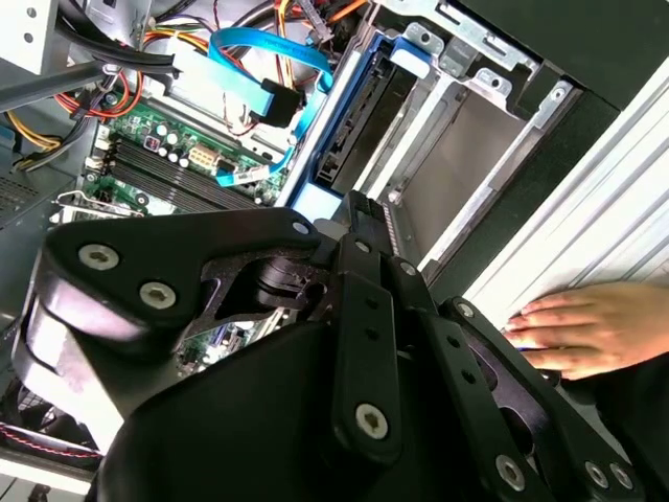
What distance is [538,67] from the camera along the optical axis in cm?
16.3

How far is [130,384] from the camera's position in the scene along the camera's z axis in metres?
0.067

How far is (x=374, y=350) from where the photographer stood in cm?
8.0

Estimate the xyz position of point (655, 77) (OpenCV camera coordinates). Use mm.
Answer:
(253, -134, 321)

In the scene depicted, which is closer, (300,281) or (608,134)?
(300,281)

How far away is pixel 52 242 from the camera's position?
0.229 ft

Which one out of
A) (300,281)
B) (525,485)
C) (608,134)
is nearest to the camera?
(525,485)

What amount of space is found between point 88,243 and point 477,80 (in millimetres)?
162

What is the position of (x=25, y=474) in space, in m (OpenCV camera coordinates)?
(-0.229, 0.168, 0.305)

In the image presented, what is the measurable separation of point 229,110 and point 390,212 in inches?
6.04

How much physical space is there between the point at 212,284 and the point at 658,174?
41.4cm

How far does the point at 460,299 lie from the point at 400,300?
0.080 ft

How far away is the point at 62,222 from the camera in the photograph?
0.340 metres

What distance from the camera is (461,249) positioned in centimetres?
19.9

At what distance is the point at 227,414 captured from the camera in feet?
0.206

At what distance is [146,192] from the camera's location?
0.349 meters

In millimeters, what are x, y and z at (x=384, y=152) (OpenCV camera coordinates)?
(24, -46, 197)

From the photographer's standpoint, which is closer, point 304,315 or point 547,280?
point 304,315

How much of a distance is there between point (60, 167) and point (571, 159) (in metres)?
0.383

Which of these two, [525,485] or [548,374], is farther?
[548,374]

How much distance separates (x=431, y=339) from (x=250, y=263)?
1.95 inches

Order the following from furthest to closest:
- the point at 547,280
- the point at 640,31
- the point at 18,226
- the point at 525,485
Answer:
the point at 547,280 → the point at 18,226 → the point at 640,31 → the point at 525,485

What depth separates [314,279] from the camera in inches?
4.56
